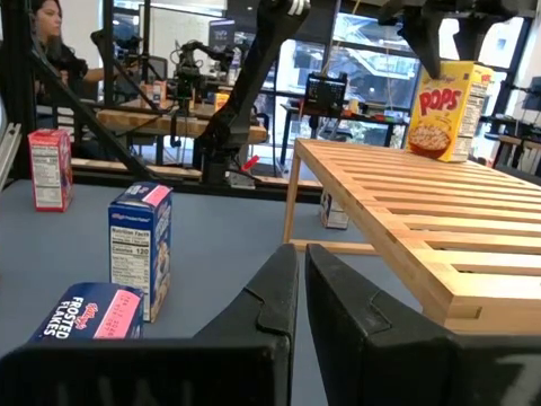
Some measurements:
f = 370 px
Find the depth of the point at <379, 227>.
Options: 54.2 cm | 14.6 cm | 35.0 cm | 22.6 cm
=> 22.6 cm
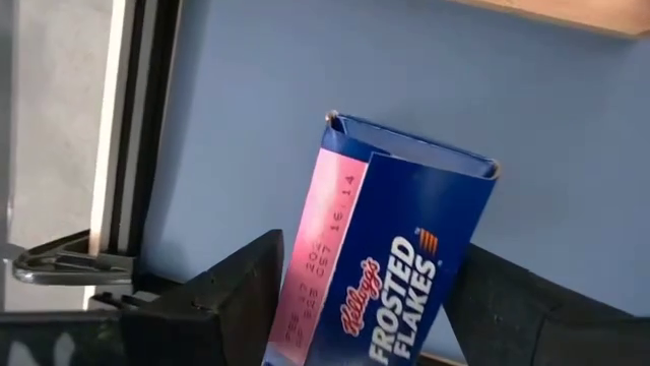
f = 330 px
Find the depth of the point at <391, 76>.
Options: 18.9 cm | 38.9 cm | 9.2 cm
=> 18.9 cm
